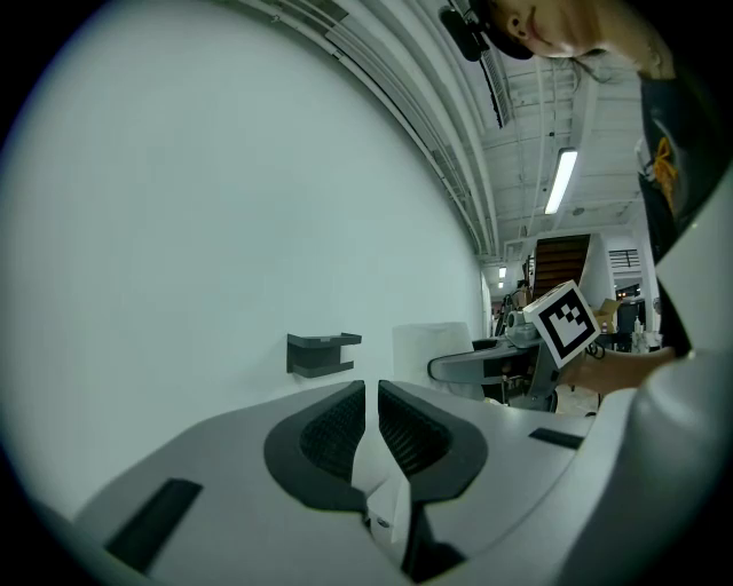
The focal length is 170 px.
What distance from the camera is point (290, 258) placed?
16.04 inches

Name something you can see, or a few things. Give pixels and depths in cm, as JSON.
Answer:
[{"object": "holder", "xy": [321, 353], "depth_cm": 42.6}, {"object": "roll", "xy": [432, 341], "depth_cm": 19.3}]

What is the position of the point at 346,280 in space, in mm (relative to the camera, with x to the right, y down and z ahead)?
(-72, -41, 549)

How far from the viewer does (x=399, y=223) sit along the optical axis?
2.793 feet

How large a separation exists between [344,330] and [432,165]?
65.37 inches

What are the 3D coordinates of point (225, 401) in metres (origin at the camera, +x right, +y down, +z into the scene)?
(-0.295, 0.221, 0.259)

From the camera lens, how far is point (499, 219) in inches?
99.23

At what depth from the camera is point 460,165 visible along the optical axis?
129.4 centimetres

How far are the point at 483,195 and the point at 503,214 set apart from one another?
1.157 metres

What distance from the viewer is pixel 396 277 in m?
0.787

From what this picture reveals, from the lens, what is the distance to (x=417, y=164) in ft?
3.980

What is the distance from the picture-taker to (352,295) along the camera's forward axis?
564mm

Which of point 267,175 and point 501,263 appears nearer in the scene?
point 267,175

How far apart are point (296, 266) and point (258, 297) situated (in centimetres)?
12.3

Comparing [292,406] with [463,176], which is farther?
[463,176]

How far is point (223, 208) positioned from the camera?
28.5cm

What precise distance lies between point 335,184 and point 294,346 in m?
0.525

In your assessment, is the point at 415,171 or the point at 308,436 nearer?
the point at 308,436
